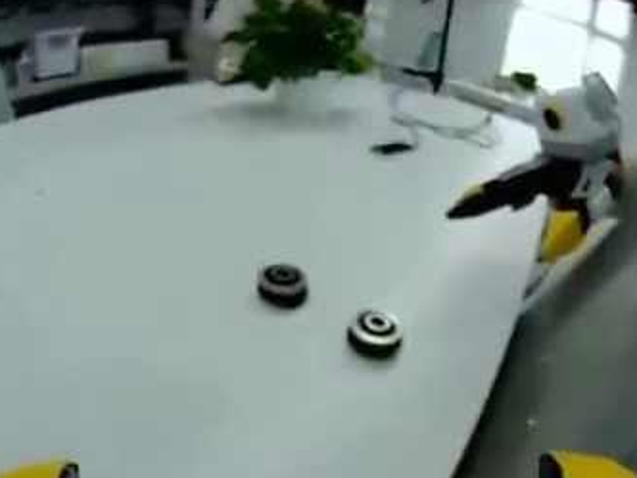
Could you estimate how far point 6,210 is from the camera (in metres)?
0.426

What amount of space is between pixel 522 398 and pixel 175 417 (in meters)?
0.271

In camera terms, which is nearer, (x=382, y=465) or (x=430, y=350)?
(x=382, y=465)

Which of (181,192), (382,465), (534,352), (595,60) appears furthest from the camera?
(595,60)

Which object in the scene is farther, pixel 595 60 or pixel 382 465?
pixel 595 60

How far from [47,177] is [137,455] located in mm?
503

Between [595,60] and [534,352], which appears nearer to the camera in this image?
[534,352]

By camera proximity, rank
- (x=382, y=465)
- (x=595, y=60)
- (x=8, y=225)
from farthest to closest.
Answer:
1. (x=595, y=60)
2. (x=8, y=225)
3. (x=382, y=465)

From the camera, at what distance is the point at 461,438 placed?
0.241 m

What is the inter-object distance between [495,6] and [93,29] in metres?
4.766

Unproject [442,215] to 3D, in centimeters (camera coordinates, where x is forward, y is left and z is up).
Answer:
(56.1, -17.5, 3.4)

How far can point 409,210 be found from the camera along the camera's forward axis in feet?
1.841

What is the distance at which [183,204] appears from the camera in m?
0.489

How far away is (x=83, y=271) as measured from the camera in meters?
0.343

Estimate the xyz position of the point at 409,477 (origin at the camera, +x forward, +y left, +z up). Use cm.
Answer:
(21.3, -5.7, -14.3)

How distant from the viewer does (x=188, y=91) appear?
1.212 meters

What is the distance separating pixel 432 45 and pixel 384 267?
2.040m

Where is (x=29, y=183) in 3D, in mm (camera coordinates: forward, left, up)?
(504, 434, 95)

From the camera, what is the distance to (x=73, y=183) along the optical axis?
513mm

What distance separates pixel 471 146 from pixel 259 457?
967 millimetres

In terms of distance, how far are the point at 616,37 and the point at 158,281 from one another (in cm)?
586.0

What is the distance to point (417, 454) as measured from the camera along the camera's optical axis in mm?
228

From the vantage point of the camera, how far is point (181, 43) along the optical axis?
2.654m
